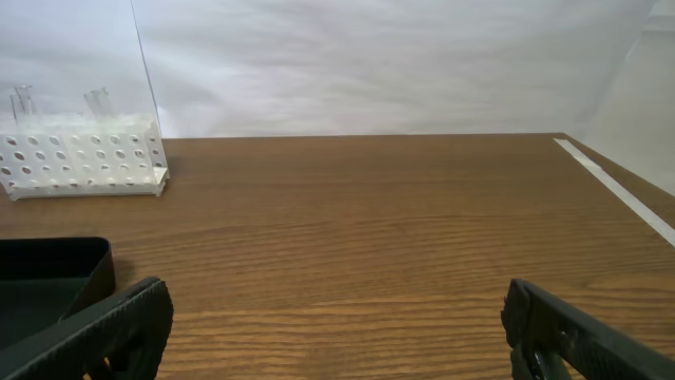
Along the direction of approach, how far does the black tray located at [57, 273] lie ahead of the tips?
[a] 3.1 inches
[b] 4.6 inches
[c] 6.7 inches
[d] 2.1 inches
[c] 6.7 inches
For alignment with the black tray, is a rightward move of the end effector required?
[a] Yes
[b] No
[b] No
